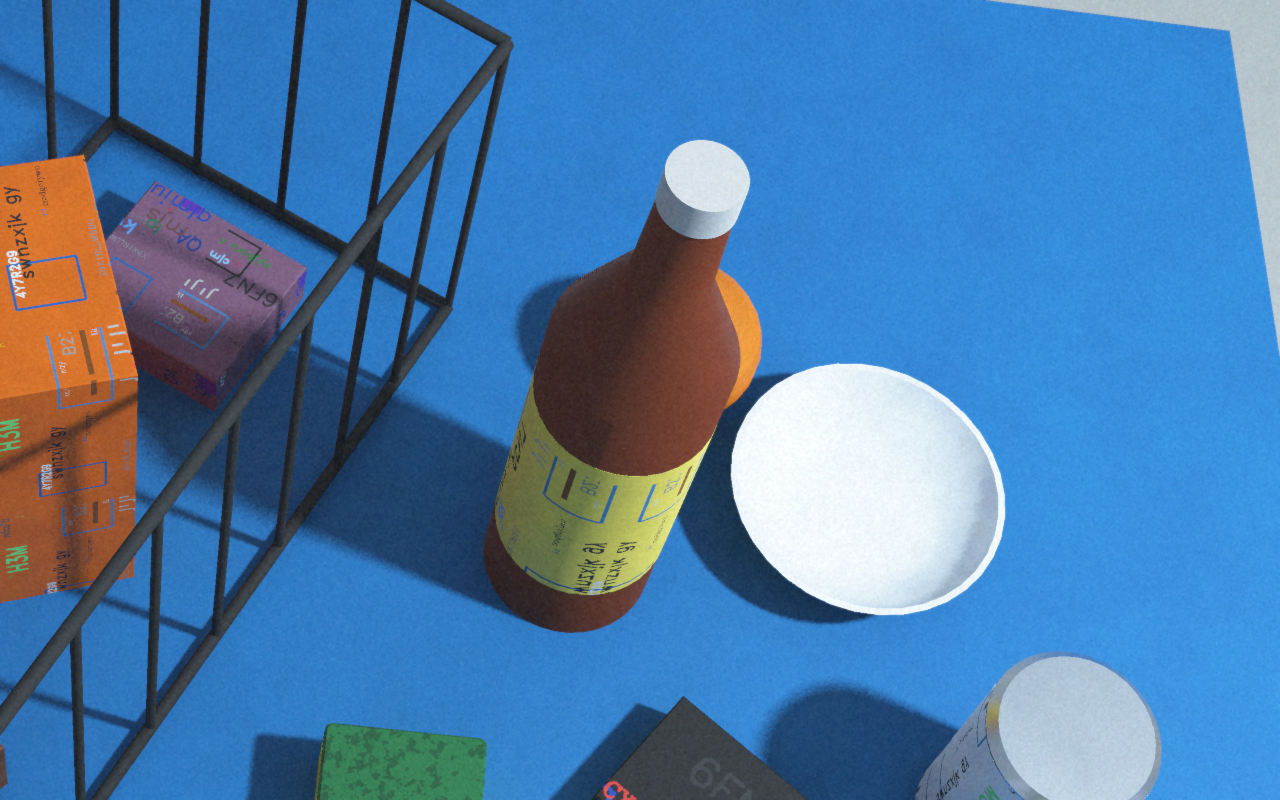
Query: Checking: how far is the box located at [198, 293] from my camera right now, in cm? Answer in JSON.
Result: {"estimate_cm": 108.6}
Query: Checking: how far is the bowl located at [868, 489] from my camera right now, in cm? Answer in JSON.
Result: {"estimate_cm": 112.9}
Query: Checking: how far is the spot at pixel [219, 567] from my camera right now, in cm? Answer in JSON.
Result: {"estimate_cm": 97.1}
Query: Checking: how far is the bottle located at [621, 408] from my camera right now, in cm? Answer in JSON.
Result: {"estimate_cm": 90.4}
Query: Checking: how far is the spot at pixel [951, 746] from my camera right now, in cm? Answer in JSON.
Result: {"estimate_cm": 101.5}
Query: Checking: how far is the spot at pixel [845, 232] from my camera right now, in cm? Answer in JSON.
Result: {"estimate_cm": 120.5}
